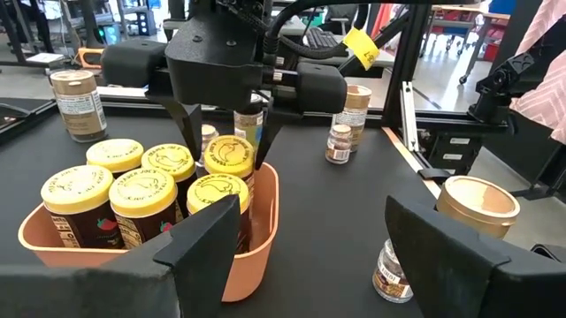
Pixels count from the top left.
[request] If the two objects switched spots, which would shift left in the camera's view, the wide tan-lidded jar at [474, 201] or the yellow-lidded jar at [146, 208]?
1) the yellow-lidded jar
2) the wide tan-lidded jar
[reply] 2
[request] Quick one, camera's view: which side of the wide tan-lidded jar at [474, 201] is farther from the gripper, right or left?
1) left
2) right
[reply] 2
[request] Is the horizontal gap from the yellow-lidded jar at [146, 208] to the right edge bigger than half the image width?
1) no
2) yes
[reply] 2
